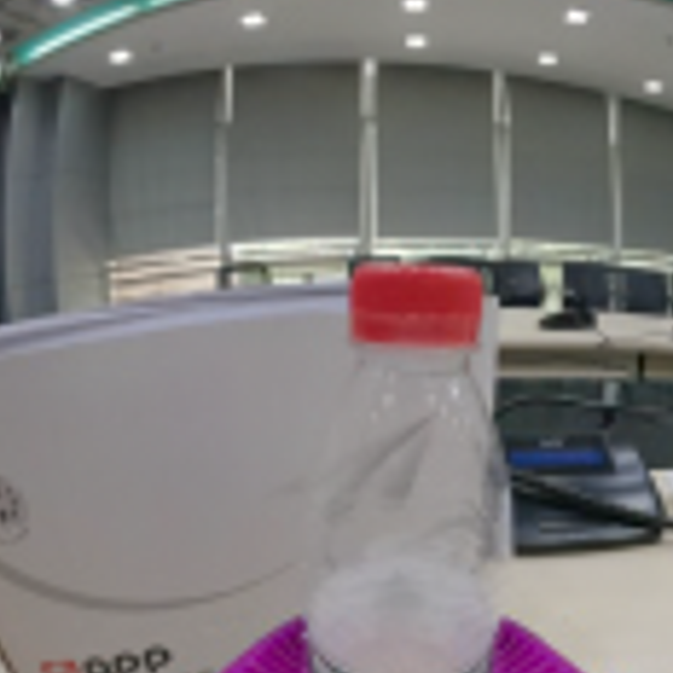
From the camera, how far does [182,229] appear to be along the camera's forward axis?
184.19 inches

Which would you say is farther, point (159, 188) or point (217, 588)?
point (159, 188)

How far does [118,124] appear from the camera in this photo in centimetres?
449.3

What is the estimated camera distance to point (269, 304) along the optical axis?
0.763ft

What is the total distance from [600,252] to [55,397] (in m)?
5.389

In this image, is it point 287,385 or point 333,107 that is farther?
point 333,107

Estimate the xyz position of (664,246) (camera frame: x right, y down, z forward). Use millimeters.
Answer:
(3487, -1133, 4643)

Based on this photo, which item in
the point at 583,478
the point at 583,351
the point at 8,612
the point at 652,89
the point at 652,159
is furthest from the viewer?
the point at 652,159

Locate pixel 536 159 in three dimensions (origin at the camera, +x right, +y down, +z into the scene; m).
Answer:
(1.906, -1.838, 4.570)

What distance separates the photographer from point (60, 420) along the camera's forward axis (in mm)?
184

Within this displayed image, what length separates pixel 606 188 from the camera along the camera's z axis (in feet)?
15.054

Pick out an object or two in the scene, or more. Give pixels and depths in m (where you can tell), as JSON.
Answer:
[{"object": "dark folder", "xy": [583, 490], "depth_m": 0.400}, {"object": "clear plastic water bottle", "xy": [403, 559]}, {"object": "red cap", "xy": [414, 304]}, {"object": "white box", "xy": [130, 501], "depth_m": 0.201}]

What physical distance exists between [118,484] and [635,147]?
5783 mm

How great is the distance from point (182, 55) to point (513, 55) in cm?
293.0

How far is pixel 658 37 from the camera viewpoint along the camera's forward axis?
9.280 feet

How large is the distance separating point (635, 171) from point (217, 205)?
4.262 meters

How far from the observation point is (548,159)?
4.570 metres

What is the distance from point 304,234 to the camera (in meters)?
4.717
